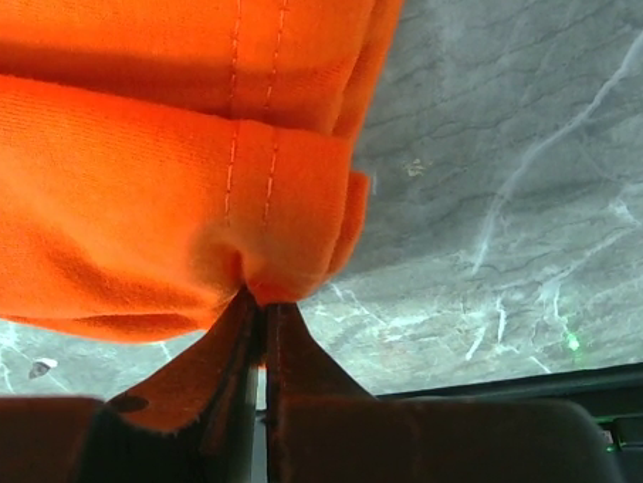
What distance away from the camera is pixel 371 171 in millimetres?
109

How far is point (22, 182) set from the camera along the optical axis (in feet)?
0.31

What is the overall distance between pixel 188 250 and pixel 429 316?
0.08m

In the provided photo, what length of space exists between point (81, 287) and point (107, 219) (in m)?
0.03

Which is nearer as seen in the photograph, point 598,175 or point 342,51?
point 342,51

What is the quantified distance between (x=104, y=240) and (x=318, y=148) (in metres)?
0.05

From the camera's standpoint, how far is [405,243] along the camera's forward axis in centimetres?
13.0

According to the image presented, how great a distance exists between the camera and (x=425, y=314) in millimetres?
160

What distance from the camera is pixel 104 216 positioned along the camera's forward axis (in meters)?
0.10

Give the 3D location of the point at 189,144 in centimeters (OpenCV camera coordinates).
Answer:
(-2.1, -1.6, 8.8)

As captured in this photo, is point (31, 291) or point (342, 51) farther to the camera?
point (31, 291)

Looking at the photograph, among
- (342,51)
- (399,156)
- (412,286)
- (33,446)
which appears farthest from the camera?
(412,286)

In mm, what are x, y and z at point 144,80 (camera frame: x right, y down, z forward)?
(-28, -25, 85)

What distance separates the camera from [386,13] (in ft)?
0.26

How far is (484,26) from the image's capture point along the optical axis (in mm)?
82

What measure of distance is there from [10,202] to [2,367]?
12.5 centimetres

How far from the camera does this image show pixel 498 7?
0.08 meters

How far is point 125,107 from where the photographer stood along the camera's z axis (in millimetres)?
86

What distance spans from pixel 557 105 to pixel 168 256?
0.07m

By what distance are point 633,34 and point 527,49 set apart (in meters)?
0.01

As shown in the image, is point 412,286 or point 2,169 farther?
point 412,286

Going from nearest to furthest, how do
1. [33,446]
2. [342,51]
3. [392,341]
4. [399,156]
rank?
[33,446], [342,51], [399,156], [392,341]

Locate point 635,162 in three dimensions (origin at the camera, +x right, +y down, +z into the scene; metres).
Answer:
(0.059, -0.015, 0.107)
